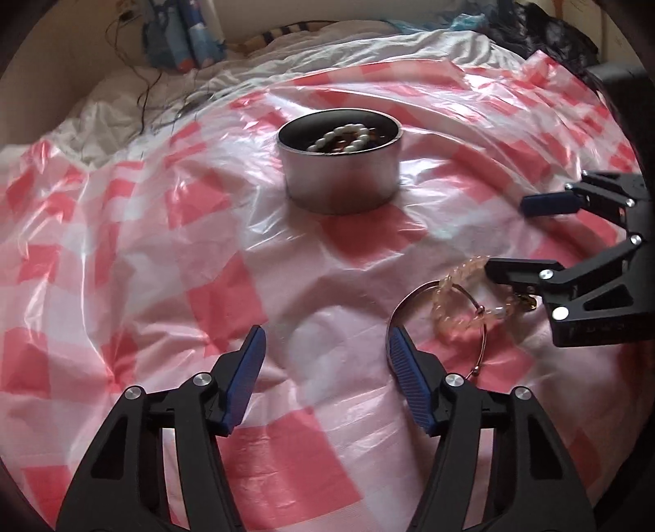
Query: I want to know how far the round metal tin located at 342,162 is from the camera. I need it in millimeters.
Result: 148 mm, roughly.
Query: Give me the depth of the checked plastic sheet located at 204,295. I need it in millimeters.
Result: It's about 160 mm away.
Query: Which is closer to the camera if you compare the spot at 385,57 and the spot at 383,332?
Result: The spot at 383,332 is closer.
Query: What's the depth of the spot at 417,315 in this frame, in millimeters?
Result: It's 131 mm away.
Query: Which is the more faraway one, the spot at 296,101 or the spot at 460,317?
Result: The spot at 296,101.
Query: I want to know how far the spot at 296,101 is from the checked plastic sheet located at 204,295. I need it in millimeters.
Result: Looks like 297 mm.
